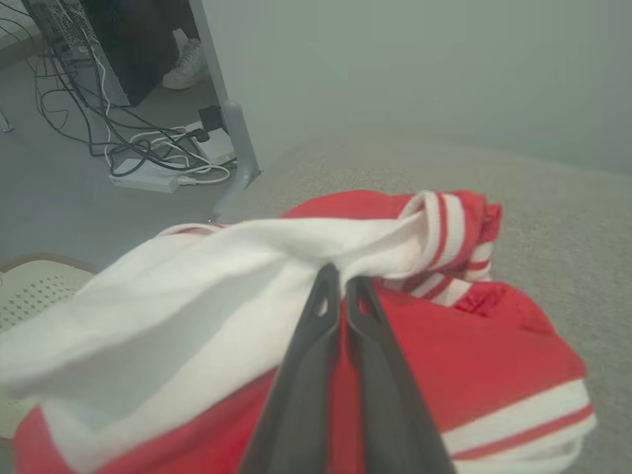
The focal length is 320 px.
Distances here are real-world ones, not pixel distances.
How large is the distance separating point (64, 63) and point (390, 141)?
4.005 ft

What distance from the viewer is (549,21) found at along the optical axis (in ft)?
1.261

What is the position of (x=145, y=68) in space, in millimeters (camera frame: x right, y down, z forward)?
(-634, -629, 1270)

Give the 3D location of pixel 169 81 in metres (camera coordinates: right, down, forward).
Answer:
(-0.582, -0.621, 1.358)

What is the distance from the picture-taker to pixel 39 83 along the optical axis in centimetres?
146.2

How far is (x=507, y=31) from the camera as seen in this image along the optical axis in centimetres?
41.2

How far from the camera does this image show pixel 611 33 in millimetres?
363

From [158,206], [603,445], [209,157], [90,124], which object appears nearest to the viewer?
[603,445]

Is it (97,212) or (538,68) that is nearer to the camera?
(538,68)

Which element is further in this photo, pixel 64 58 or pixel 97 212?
pixel 64 58

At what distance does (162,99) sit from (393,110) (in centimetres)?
108.3

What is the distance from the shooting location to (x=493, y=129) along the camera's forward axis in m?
0.502

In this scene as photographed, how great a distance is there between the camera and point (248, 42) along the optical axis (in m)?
0.573

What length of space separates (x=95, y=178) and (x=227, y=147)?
383 mm

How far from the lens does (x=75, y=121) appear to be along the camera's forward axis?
1231 mm

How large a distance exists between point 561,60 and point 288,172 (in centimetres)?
41.3

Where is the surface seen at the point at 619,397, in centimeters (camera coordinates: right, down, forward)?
(13.3, 7.1, 12.2)

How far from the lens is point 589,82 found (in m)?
0.406

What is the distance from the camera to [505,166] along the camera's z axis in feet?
0.846

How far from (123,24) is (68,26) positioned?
0.184 metres

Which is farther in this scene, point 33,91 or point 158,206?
point 33,91

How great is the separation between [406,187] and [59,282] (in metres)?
0.641

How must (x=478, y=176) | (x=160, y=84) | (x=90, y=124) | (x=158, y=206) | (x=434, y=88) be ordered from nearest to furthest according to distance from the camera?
(x=478, y=176), (x=434, y=88), (x=158, y=206), (x=90, y=124), (x=160, y=84)
